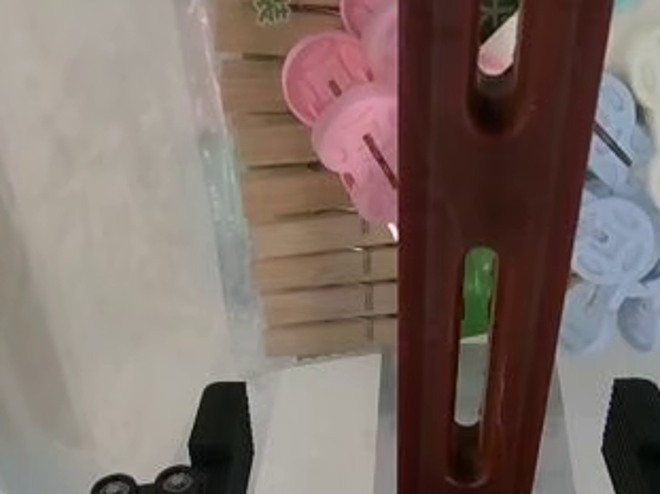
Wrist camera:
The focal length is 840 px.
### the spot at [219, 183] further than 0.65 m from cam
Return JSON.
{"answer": false}

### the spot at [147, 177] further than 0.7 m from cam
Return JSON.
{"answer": false}

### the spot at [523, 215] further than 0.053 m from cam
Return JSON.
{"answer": true}

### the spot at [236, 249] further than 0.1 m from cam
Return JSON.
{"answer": true}

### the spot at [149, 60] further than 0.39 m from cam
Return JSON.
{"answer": false}

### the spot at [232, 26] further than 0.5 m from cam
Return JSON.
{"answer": false}

